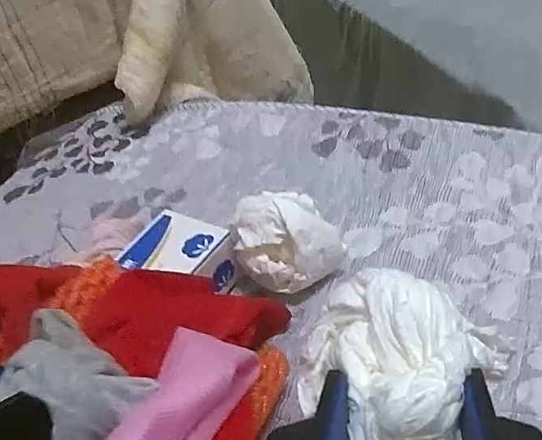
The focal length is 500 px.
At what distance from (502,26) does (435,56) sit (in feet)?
0.378

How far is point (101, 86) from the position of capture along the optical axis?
575 millimetres

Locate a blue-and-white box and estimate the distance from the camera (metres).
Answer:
(177, 242), 0.265 metres

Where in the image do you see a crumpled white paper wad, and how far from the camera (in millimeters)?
(402, 350), 112 millimeters

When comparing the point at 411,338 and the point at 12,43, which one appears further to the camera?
the point at 12,43

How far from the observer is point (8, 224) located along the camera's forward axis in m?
0.404

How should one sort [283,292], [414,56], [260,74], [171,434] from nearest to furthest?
[171,434] < [283,292] < [260,74] < [414,56]

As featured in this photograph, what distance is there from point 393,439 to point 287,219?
0.462 feet

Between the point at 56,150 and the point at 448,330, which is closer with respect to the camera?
the point at 448,330

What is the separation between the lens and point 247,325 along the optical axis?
7.88 inches

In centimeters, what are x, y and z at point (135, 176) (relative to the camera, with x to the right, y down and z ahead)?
(-11.6, -3.8, 40.7)

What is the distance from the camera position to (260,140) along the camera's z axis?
0.400m

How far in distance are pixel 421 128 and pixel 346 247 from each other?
0.453ft

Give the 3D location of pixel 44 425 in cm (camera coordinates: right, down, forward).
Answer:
(-7.3, 5.9, 13.1)

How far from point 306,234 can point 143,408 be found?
0.118m

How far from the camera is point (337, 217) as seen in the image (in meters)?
0.301

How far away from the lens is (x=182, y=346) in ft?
0.547

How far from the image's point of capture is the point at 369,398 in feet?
0.350

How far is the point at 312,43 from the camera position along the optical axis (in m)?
1.369
